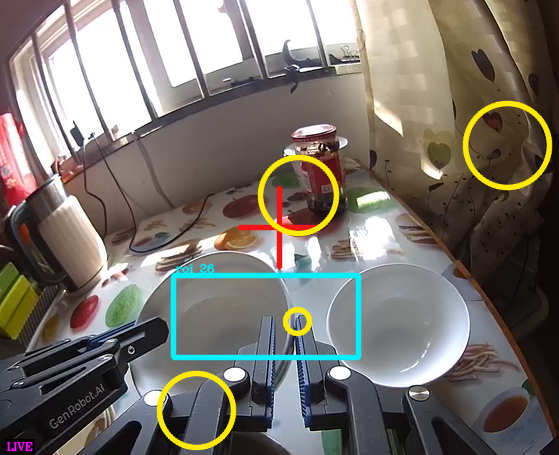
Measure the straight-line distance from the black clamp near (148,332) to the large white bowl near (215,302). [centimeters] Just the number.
4.7
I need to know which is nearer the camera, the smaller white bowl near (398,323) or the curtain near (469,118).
smaller white bowl
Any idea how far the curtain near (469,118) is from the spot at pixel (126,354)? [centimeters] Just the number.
61.1
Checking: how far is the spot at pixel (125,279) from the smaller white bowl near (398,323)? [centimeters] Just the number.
44.4
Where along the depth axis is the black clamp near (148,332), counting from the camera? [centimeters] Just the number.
13.1
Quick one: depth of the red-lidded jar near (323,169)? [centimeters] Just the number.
35.5
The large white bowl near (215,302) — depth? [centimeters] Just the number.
15.5
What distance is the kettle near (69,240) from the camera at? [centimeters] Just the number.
37.5
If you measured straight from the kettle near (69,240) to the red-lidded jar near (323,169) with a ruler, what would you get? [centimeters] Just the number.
48.1
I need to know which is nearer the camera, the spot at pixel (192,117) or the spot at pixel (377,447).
spot at pixel (377,447)
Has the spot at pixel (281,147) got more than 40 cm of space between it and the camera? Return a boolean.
true
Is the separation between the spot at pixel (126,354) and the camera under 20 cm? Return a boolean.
true
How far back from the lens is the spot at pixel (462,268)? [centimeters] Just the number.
24.4
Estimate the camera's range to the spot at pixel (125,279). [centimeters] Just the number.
40.5
